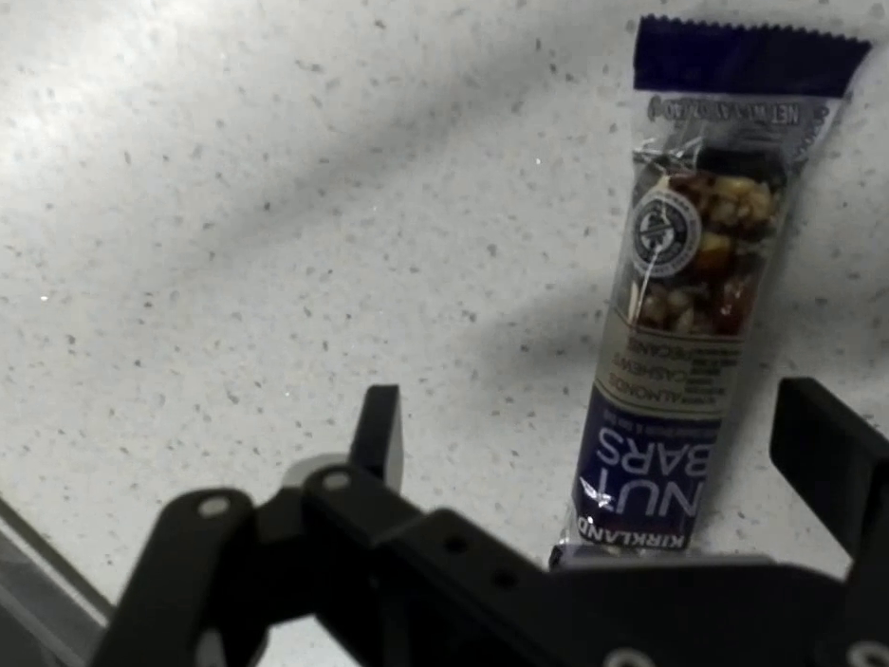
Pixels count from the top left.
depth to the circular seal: 0.15 m
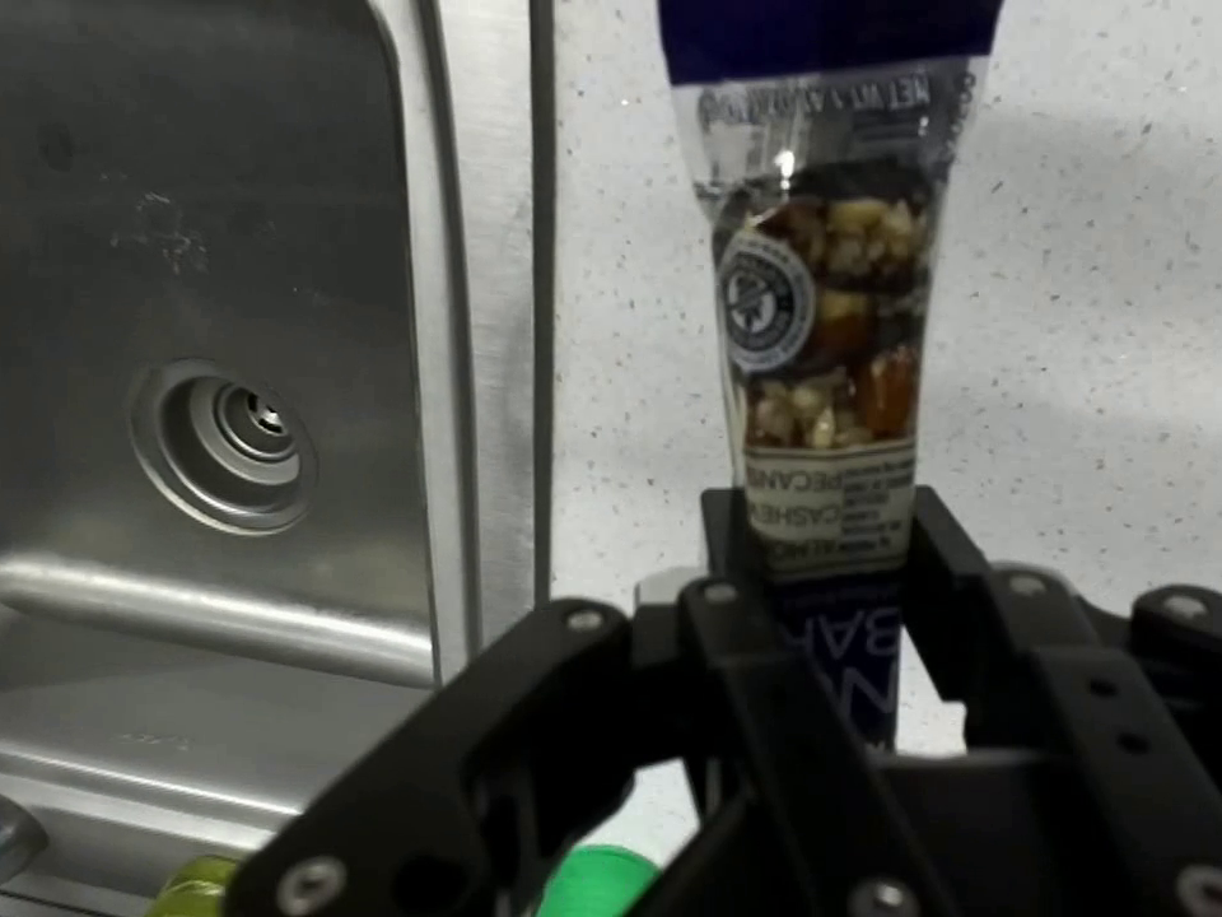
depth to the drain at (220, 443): 0.57 m
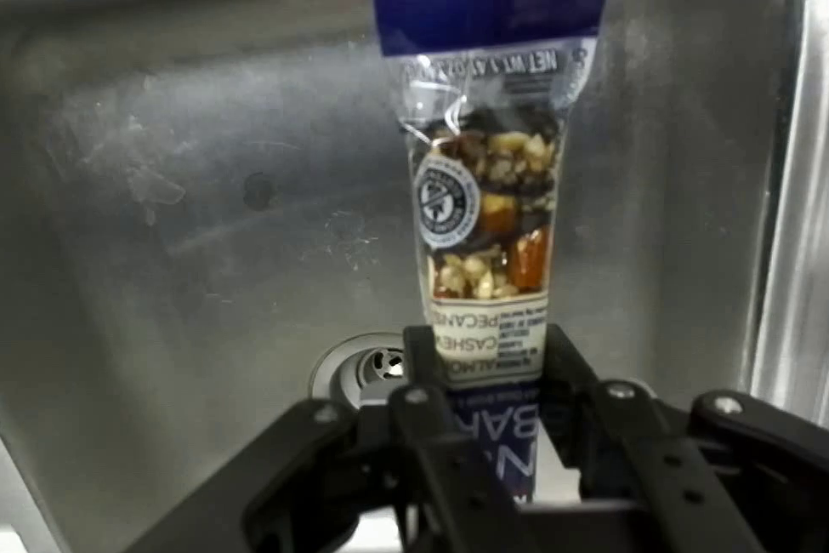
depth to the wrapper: 0.12 m
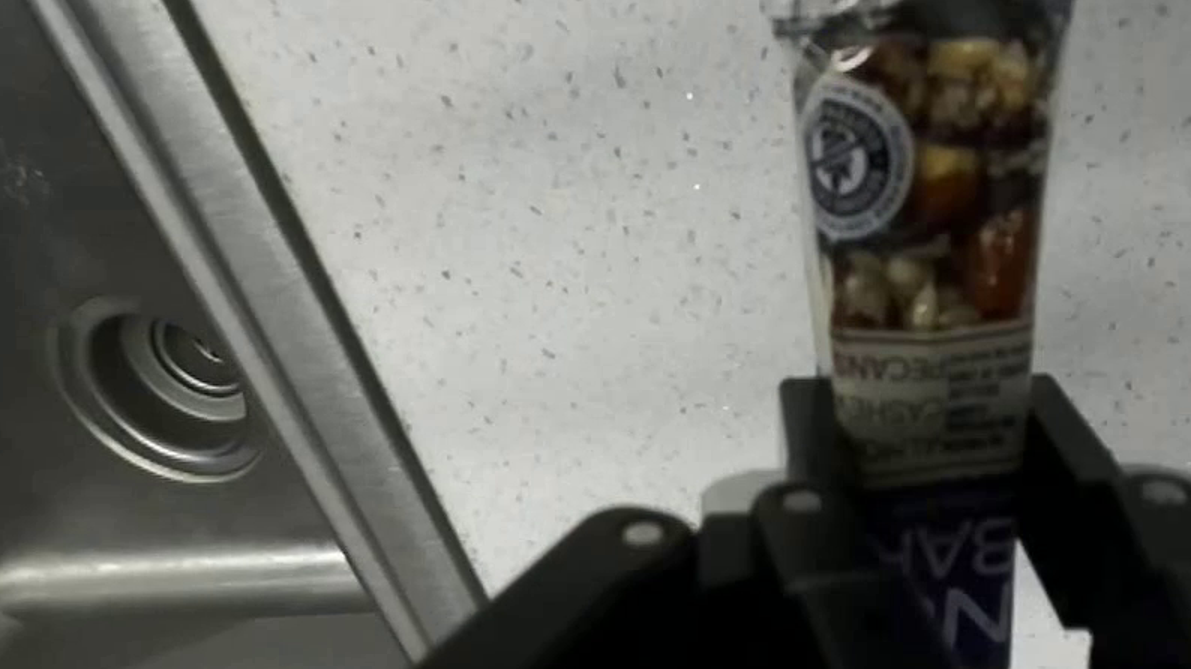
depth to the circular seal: 0.13 m
